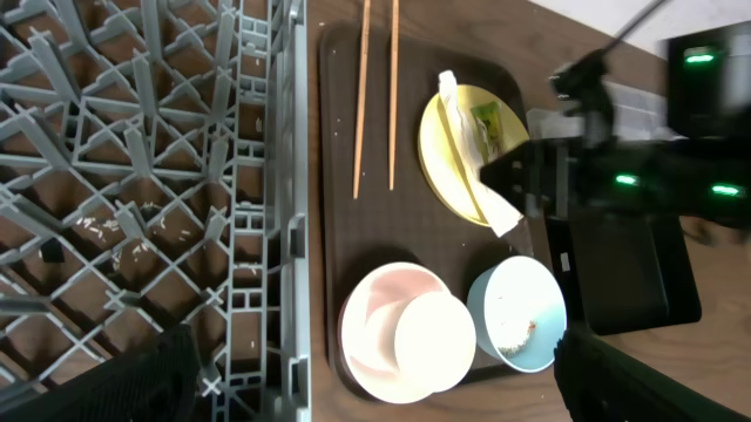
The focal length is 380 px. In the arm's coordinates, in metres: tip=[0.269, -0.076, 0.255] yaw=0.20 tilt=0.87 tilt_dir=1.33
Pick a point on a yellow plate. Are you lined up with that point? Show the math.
Yellow plate: pixel (434, 147)
Spot straight below the gripper: (234, 333)
Offset right in the image: about 0.204 m
Offset up in the image: about 0.217 m
Image right, in the arm's axes = (cos(yaw), sin(yaw)) = (cos(0.20), sin(0.20)) = (0.980, 0.199)
Image up, in the arm's axes = (-sin(yaw), cos(yaw)) = (-0.199, 0.980)
Move = offset right * image right + offset up * image up = 0.204 * (0.980, 0.199) + 0.217 * (-0.199, 0.980) = (0.157, 0.253) m
New position = tip + move = (0.269, -0.076) + (0.157, 0.253) = (0.426, 0.177) m
Length of the move = sqrt(0.157^2 + 0.253^2) = 0.298 m
Lined up (within 0.02 m)? 0.298 >= 0.02, so no
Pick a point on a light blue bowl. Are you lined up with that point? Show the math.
Light blue bowl: pixel (520, 280)
Spot straight below the gripper: (234, 333)
Offset right in the image: about 0.305 m
Offset up in the image: about 0.062 m
Image right, in the arm's axes = (cos(yaw), sin(yaw)) = (cos(0.20), sin(0.20)) = (0.980, 0.199)
Image up, in the arm's axes = (-sin(yaw), cos(yaw)) = (-0.199, 0.980)
Move = offset right * image right + offset up * image up = 0.305 * (0.980, 0.199) + 0.062 * (-0.199, 0.980) = (0.287, 0.121) m
New position = tip + move = (0.269, -0.076) + (0.287, 0.121) = (0.556, 0.045) m
Length of the move = sqrt(0.287^2 + 0.121^2) = 0.311 m
Lined up (within 0.02 m)? 0.311 >= 0.02, so no
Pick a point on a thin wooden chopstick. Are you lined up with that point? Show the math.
Thin wooden chopstick: pixel (364, 82)
Spot straight below the gripper: (234, 333)
Offset right in the image: about 0.106 m
Offset up in the image: about 0.270 m
Image right, in the arm's axes = (cos(yaw), sin(yaw)) = (cos(0.20), sin(0.20)) = (0.980, 0.199)
Image up, in the arm's axes = (-sin(yaw), cos(yaw)) = (-0.199, 0.980)
Move = offset right * image right + offset up * image up = 0.106 * (0.980, 0.199) + 0.270 * (-0.199, 0.980) = (0.050, 0.286) m
New position = tip + move = (0.269, -0.076) + (0.050, 0.286) = (0.319, 0.210) m
Length of the move = sqrt(0.050^2 + 0.286^2) = 0.290 m
Lined up (within 0.02 m)? 0.290 >= 0.02, so no
